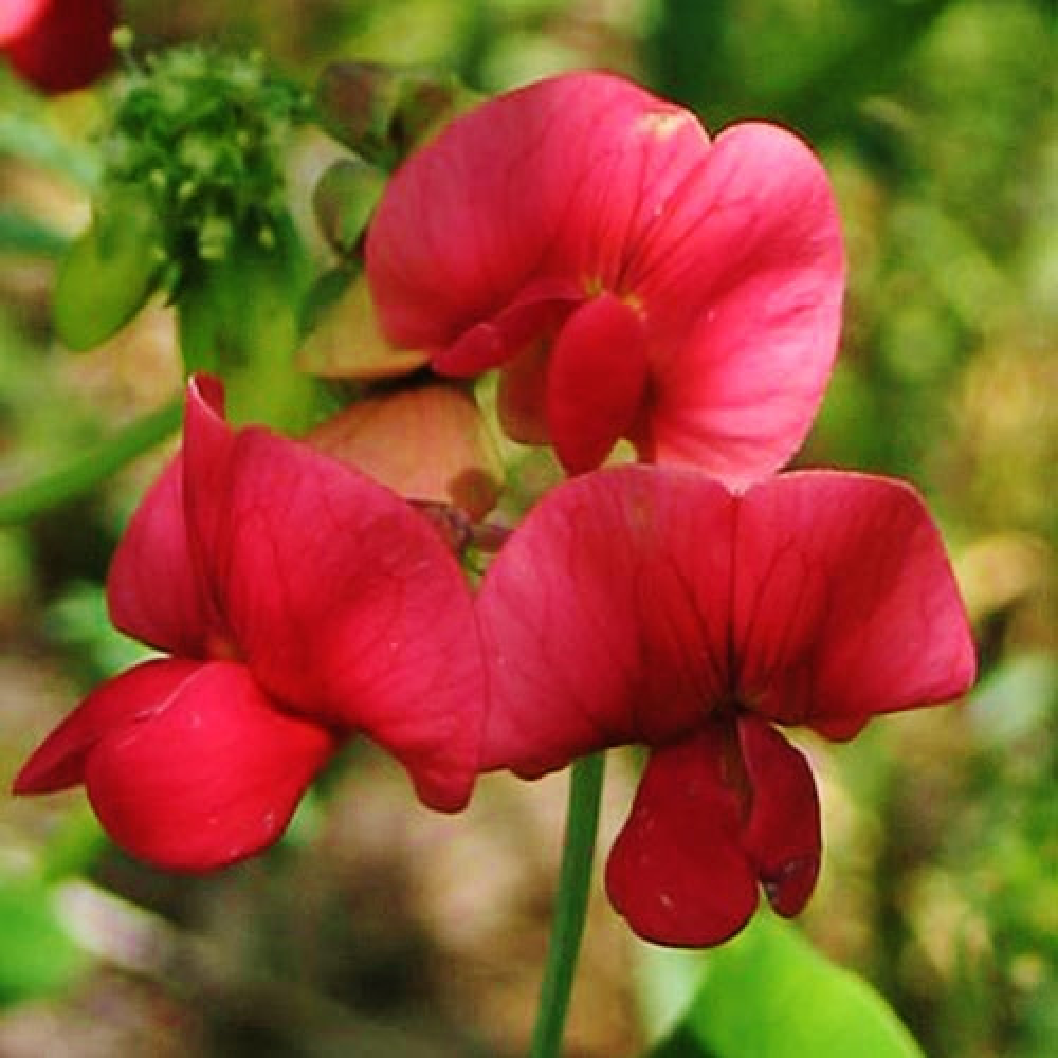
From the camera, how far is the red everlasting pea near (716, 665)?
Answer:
Looks like 19.5 cm.
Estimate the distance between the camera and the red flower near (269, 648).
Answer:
Maybe 19.6 cm.
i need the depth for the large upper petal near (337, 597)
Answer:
The depth is 19.2 cm.
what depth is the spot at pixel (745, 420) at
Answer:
About 20.1 cm from the camera.
